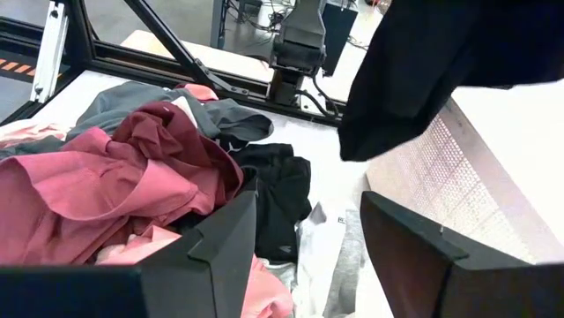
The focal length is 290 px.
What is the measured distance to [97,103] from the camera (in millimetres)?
368

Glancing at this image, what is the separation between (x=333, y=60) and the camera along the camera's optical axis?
2034 mm

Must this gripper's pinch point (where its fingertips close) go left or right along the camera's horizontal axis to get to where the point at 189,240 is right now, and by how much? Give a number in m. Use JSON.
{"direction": "left", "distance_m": 0.032}

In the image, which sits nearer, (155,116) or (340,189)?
(155,116)

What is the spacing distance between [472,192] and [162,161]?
0.28 m

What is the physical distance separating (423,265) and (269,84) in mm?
525

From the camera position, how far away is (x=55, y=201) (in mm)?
216

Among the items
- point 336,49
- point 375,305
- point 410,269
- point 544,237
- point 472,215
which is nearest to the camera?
point 410,269

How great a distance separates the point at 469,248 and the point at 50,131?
39.5 centimetres

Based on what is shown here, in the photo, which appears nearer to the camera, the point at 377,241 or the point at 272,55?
the point at 377,241

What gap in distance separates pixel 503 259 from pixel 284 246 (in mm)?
291

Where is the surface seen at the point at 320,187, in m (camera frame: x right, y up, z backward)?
(0.059, -0.046, -0.440)

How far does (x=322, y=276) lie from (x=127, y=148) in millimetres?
232

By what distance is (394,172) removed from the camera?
379 millimetres

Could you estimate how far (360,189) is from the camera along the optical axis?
460mm

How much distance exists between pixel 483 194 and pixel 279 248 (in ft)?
0.69

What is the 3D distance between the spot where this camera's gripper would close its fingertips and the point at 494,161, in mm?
180

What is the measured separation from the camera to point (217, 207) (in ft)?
0.96

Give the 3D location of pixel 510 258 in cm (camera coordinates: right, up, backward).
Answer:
(4.9, -2.1, -6.0)

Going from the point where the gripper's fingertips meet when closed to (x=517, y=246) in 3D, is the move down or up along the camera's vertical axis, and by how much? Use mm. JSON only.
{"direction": "down", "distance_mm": 40}

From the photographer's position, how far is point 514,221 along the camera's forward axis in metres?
0.19

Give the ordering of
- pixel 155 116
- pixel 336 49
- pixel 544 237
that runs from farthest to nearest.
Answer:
pixel 336 49, pixel 155 116, pixel 544 237

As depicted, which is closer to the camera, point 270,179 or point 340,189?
point 270,179

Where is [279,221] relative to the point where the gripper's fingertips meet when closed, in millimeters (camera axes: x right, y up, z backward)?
(-13, -57, -235)

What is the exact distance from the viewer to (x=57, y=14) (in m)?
0.43

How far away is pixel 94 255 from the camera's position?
0.25 m

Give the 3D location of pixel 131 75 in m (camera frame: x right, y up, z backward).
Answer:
(-0.268, 0.147, -0.509)
